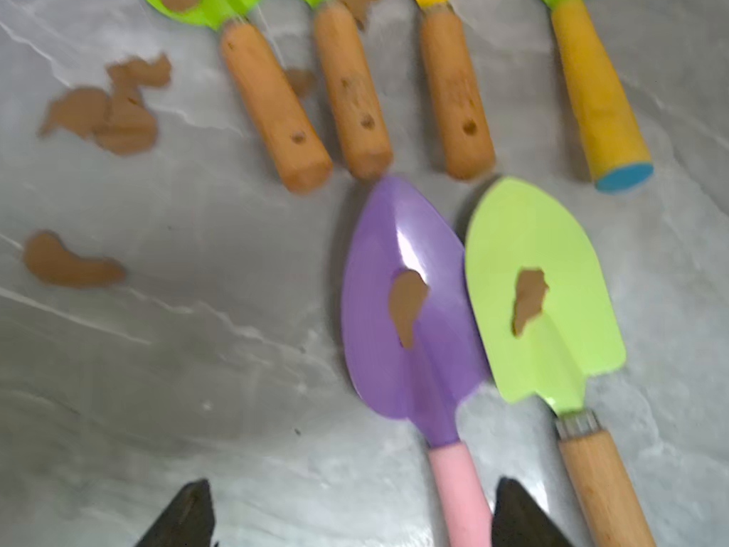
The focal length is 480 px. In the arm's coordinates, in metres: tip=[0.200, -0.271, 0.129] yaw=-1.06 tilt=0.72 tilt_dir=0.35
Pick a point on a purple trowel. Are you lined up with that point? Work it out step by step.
Purple trowel: at (412, 344)
Spot straight below the gripper: (311, 432)
Error right in the picture: about 0.046 m
Error up in the picture: about 0.036 m
Picture right, in the arm's axes = (cos(yaw), sin(yaw)) = (cos(-1.06), sin(-1.06)) = (0.489, -0.872)
Picture up, in the arm's axes = (-sin(yaw), cos(yaw)) = (0.872, 0.489)
Move = error right * picture right + error up * picture up = 0.046 * (0.489, -0.872) + 0.036 * (0.872, 0.489) = (0.054, -0.023) m
New position = tip + move = (0.200, -0.271) + (0.054, -0.023) = (0.254, -0.294) m
Distance to move = sqrt(0.054^2 + (-0.023)^2) = 0.059 m
Lined up (within 0.02 m)? 0.059 >= 0.02, so no
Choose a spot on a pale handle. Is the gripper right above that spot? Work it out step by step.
Pale handle: at (294, 146)
Spot straight below the gripper: (311, 432)
Error right in the picture: about -0.012 m
Error up in the picture: about 0.110 m
Picture right, in the arm's axes = (cos(yaw), sin(yaw)) = (cos(-1.06), sin(-1.06)) = (0.489, -0.872)
Picture up, in the arm's axes = (-sin(yaw), cos(yaw)) = (0.872, 0.489)
Move = error right * picture right + error up * picture up = -0.012 * (0.489, -0.872) + 0.110 * (0.872, 0.489) = (0.090, 0.064) m
New position = tip + move = (0.200, -0.271) + (0.090, 0.064) = (0.290, -0.207) m
Distance to move = sqrt(0.090^2 + 0.064^2) = 0.110 m
Lined up (within 0.02 m)? 0.110 >= 0.02, so no
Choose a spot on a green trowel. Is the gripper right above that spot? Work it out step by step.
Green trowel: at (535, 279)
Spot straight below the gripper: (311, 432)
Error right in the picture: about 0.108 m
Error up in the picture: about 0.066 m
Picture right, in the arm's axes = (cos(yaw), sin(yaw)) = (cos(-1.06), sin(-1.06)) = (0.489, -0.872)
Picture up, in the arm's axes = (-sin(yaw), cos(yaw)) = (0.872, 0.489)
Move = error right * picture right + error up * picture up = 0.108 * (0.489, -0.872) + 0.066 * (0.872, 0.489) = (0.110, -0.062) m
New position = tip + move = (0.200, -0.271) + (0.110, -0.062) = (0.310, -0.333) m
Distance to move = sqrt(0.110^2 + (-0.062)^2) = 0.126 m
Lined up (within 0.02 m)? 0.126 >= 0.02, so no
